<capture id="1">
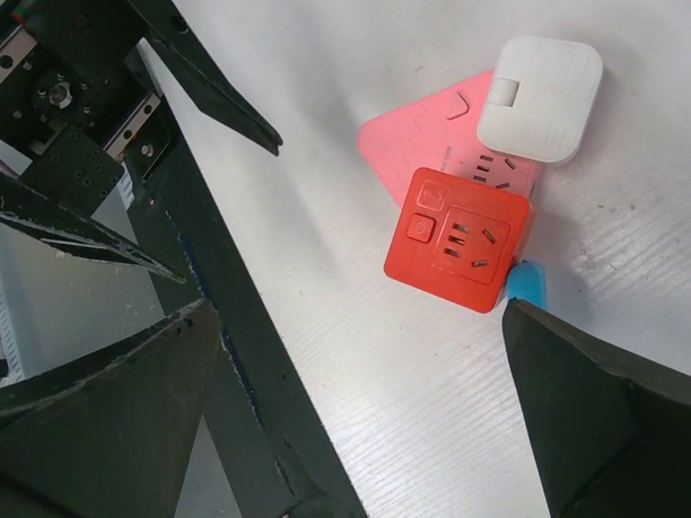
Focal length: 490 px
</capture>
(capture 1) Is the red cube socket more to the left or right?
right
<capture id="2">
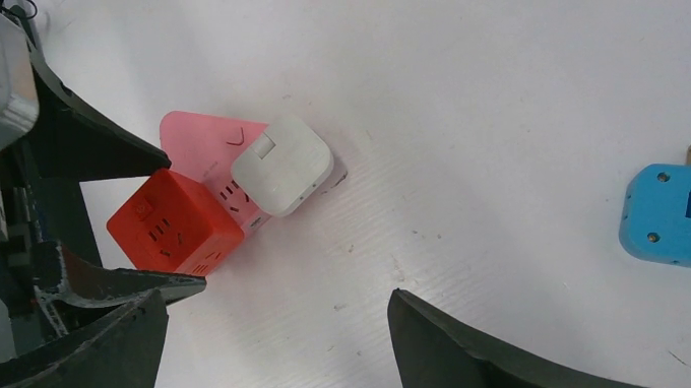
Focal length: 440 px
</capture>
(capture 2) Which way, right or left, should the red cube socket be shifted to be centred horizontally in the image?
right
